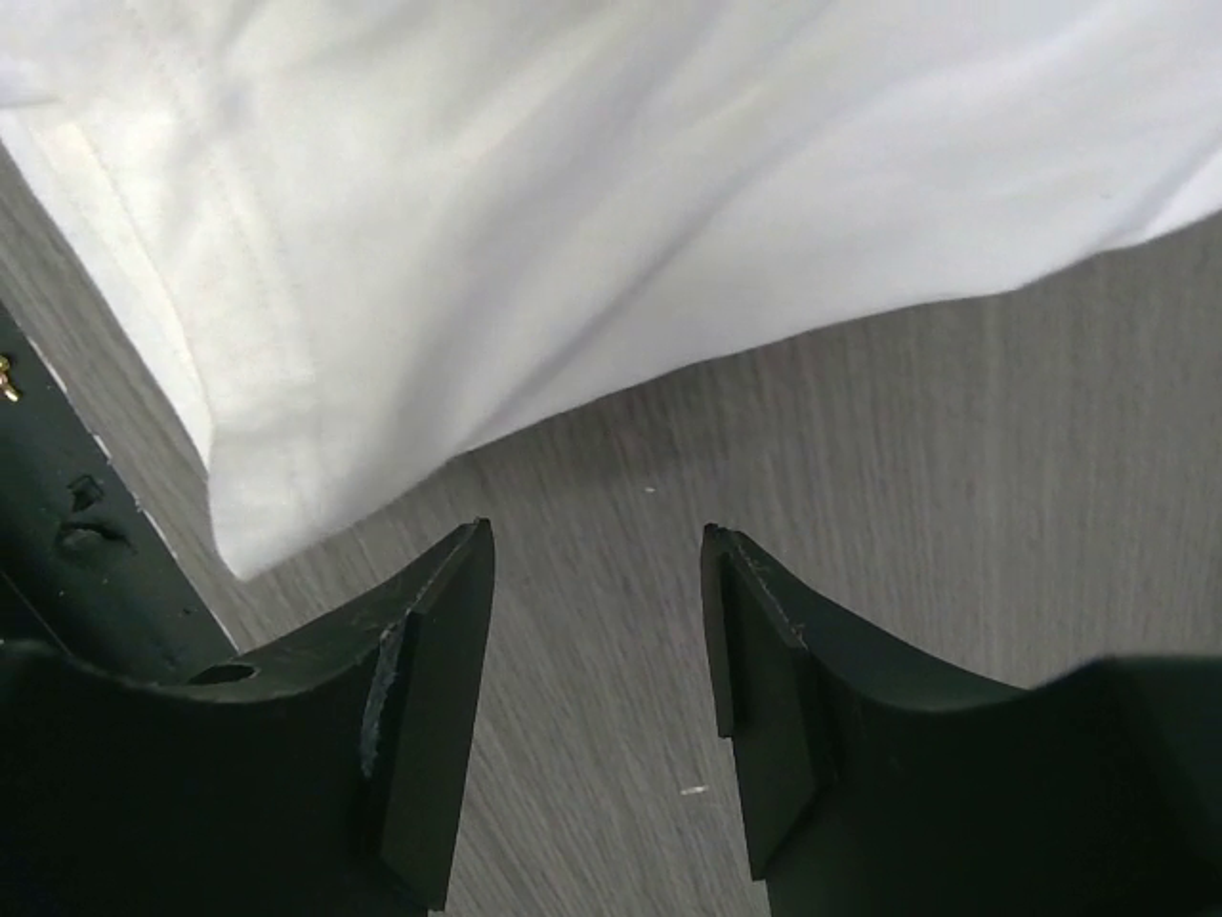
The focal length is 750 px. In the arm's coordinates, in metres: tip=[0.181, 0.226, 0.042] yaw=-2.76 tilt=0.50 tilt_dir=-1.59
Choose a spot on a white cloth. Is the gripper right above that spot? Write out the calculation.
White cloth: pixel (384, 234)
Going straight down, the gripper lands at: (574, 481)
Gap right in the image: about -0.037 m
Gap up in the image: about 0.059 m
Image right, in the arm's axes = (cos(yaw), sin(yaw)) = (cos(-2.76), sin(-2.76)) = (-0.928, -0.372)
Image up, in the arm's axes = (-sin(yaw), cos(yaw)) = (0.372, -0.928)
Move = gap right * image right + gap up * image up = -0.037 * (-0.928, -0.372) + 0.059 * (0.372, -0.928) = (0.056, -0.041) m
Target = tip + move = (0.181, 0.226) + (0.056, -0.041) = (0.237, 0.185) m
Distance to move = sqrt(0.056^2 + (-0.041)^2) = 0.069 m
Lined up (within 0.02 m)? 0.069 >= 0.02, so no
